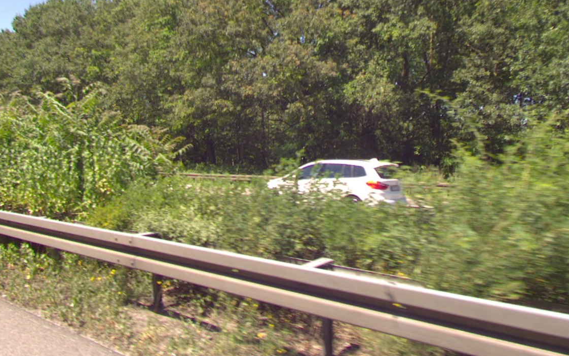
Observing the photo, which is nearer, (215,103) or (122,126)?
(122,126)

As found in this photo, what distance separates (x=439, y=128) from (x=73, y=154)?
31854 mm

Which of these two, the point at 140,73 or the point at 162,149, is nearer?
the point at 162,149

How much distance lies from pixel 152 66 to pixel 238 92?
549 inches

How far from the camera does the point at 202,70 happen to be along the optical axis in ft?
115

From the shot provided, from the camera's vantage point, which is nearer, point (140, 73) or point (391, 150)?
point (391, 150)

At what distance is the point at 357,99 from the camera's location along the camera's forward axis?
1135 inches

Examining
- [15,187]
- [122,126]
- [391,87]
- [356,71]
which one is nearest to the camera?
[15,187]

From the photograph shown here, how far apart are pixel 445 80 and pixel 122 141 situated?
3042cm

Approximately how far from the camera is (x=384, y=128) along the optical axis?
108 feet

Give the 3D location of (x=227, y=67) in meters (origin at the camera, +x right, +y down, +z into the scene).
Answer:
(-4.13, -7.78, 36.10)

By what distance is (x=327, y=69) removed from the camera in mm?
29281

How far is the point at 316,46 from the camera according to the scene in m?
29.8

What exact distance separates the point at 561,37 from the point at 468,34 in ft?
20.2

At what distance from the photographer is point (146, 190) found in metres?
5.95

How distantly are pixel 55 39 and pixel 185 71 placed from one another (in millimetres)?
26765

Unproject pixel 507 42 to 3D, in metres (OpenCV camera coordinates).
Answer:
(13.94, -8.23, 31.54)

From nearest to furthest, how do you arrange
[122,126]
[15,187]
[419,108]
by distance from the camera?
1. [15,187]
2. [122,126]
3. [419,108]

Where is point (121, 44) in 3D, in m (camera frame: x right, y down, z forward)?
(-18.08, -14.33, 54.82)

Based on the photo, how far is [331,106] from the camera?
103 ft

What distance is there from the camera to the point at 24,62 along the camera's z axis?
51.5 metres

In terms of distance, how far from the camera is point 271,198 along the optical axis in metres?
5.12

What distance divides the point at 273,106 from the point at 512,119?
1363cm
